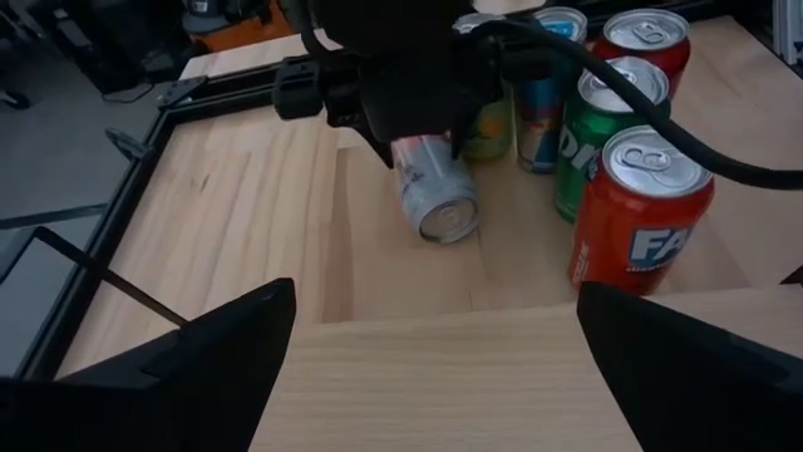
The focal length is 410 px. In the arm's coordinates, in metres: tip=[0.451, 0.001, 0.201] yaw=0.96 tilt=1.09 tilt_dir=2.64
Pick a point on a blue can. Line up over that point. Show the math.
Blue can: pixel (540, 94)
Going straight down, the gripper lands: below the image
Error right in the image ≈ 0.079 m
Error up in the image ≈ 0.230 m
Image right, in the arm's axes = (cos(yaw), sin(yaw)) = (cos(0.96), sin(0.96)) = (0.574, 0.819)
Image up, in the arm's axes = (-sin(yaw), cos(yaw)) = (-0.819, 0.574)
Move = error right · image right + error up · image up = 0.079 · (0.574, 0.819) + 0.230 · (-0.819, 0.574) = (-0.143, 0.197) m
New position = tip + move = (0.451, 0.001) + (-0.143, 0.197) = (0.308, 0.198) m
Distance to move = √((-0.143)² + 0.197²) = 0.243 m
Lined up before moving (within 0.02 m)? 0.243 ≥ 0.02, so no
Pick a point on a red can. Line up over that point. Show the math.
Red can: pixel (648, 193)
Going straight down, the gripper lands: below the image
Error right in the image ≈ 0.105 m
Error up in the image ≈ 0.097 m
Image right, in the arm's axes = (cos(yaw), sin(yaw)) = (cos(0.96), sin(0.96)) = (0.574, 0.819)
Image up, in the arm's axes = (-sin(yaw), cos(yaw)) = (-0.819, 0.574)
Move = error right · image right + error up · image up = 0.105 · (0.574, 0.819) + 0.097 · (-0.819, 0.574) = (-0.019, 0.142) m
New position = tip + move = (0.451, 0.001) + (-0.019, 0.142) = (0.432, 0.143) m
Distance to move = √((-0.019)² + 0.142²) = 0.143 m
Lined up before moving (within 0.02 m)? 0.143 ≥ 0.02, so no
